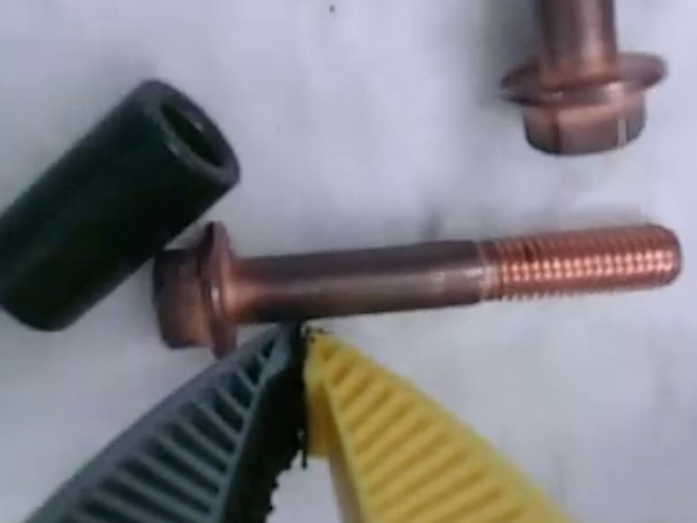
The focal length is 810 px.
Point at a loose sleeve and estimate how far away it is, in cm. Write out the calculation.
Location: (104, 206)
Edge pixels: (0, 305), (206, 117)
Apparent span = sqrt((206 - 0)^2 + (305 - 117)^2) = 279 px
Actual span: about 3.8 cm
Depth = focal length * actual span / apparent span = 810 * 3.8 / 279 = 11.0 cm
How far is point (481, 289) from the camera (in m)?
0.12
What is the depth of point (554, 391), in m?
0.14
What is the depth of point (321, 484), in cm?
14.2
